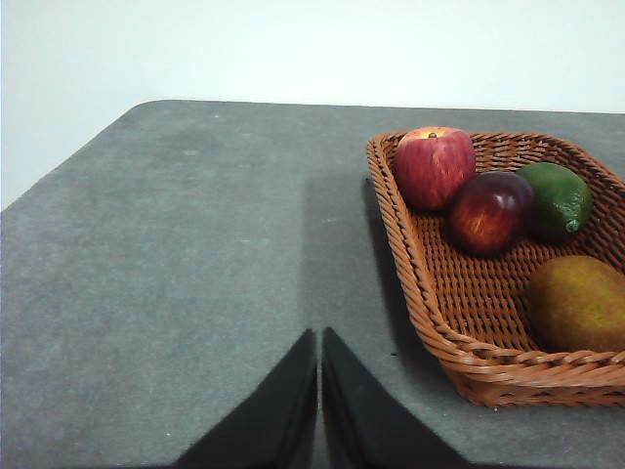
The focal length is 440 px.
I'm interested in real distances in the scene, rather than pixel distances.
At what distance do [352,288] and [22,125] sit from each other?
66.4cm

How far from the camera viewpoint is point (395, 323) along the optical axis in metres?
0.290

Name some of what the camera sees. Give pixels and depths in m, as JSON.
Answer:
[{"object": "dark red fruit", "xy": [490, 211], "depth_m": 0.314}, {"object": "green fruit", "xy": [556, 200], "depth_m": 0.334}, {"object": "yellowish fruit", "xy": [578, 304], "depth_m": 0.239}, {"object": "brown wicker basket", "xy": [420, 294], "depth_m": 0.224}, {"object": "red apple", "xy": [435, 166], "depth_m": 0.358}]

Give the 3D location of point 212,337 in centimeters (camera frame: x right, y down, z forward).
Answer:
(-6.7, 6.4, 27.7)

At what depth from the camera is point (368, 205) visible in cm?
42.6

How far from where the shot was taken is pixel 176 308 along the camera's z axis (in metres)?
0.297

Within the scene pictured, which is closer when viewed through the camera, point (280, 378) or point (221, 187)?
point (280, 378)

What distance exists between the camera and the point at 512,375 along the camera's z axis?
0.189m

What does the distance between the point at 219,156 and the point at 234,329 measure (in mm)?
285

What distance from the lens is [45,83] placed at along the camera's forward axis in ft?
2.203

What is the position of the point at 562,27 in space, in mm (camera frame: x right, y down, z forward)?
(350, -299, 640)

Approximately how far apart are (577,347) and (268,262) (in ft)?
0.692

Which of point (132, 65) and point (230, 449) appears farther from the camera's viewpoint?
point (132, 65)

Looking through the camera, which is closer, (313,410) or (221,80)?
(313,410)

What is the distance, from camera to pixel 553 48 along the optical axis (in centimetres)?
65.8

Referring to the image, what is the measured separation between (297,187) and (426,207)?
0.139 metres

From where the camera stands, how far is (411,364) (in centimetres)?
26.2

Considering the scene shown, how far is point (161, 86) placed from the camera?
67.9 cm
